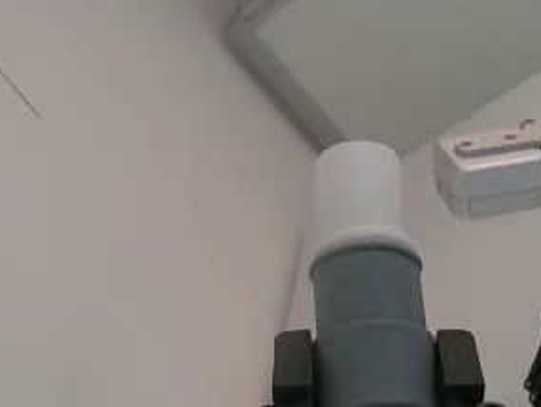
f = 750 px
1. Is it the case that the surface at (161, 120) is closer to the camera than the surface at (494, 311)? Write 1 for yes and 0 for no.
0
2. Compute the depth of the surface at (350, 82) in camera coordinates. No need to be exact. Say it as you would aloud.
thirty-six inches
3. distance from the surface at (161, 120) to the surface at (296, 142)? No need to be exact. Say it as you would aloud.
eleven inches
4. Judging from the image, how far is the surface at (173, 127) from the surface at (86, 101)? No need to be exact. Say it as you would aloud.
four inches
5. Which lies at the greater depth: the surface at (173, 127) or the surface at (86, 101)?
the surface at (173, 127)
